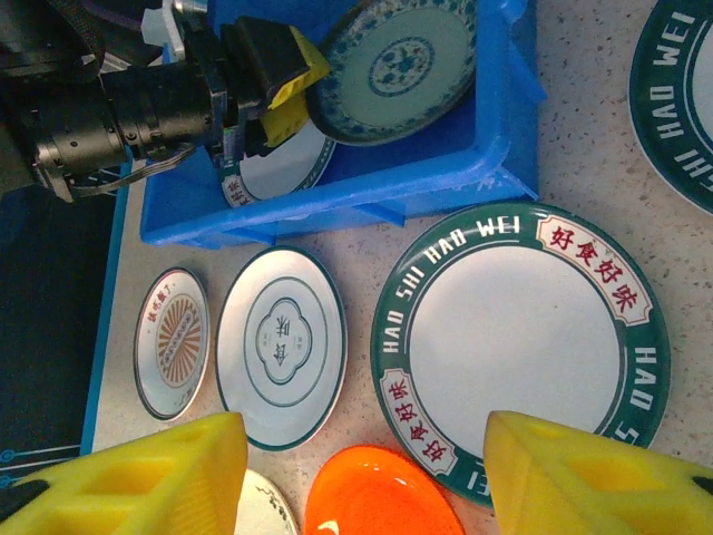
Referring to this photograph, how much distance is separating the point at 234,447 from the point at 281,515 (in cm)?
34.3

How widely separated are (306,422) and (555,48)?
32.4 centimetres

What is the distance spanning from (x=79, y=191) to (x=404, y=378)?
0.24 meters

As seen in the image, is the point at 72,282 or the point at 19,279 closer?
the point at 19,279

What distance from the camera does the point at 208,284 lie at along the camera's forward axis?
19.97 inches

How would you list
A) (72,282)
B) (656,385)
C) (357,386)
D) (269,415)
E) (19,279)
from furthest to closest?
(72,282) > (19,279) > (269,415) > (357,386) > (656,385)

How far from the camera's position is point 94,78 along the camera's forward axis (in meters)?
0.26

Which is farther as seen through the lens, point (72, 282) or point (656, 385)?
point (72, 282)

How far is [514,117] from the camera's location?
22.7cm

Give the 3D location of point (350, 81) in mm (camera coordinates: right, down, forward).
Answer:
(-6, -156, 358)

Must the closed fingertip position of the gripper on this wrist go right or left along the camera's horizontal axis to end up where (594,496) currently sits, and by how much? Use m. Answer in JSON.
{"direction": "right", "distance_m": 0.031}

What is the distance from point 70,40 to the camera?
24.0 centimetres

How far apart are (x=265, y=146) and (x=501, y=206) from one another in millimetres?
185

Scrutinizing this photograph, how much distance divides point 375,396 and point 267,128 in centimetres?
22.1

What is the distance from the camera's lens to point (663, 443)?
21.4 cm

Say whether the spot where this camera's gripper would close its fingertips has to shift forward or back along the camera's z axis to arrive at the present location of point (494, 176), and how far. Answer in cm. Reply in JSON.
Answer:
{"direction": "forward", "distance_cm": 12.9}

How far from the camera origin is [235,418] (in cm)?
8.7

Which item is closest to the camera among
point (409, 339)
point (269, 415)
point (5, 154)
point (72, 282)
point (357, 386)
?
point (5, 154)

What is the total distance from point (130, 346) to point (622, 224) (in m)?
0.62

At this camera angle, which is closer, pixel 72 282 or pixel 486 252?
pixel 486 252

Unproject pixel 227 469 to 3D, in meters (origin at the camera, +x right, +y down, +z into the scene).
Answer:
(-0.025, 0.037, 0.082)

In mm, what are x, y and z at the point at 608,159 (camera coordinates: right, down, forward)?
(144, -64, 248)

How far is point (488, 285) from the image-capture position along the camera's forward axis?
0.28 metres

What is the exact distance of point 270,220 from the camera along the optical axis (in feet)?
0.98

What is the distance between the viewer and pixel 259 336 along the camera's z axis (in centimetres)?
42.3

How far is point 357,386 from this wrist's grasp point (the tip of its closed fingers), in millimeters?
257

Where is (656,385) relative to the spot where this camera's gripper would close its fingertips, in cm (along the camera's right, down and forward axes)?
(14.0, 1.9, 11.1)
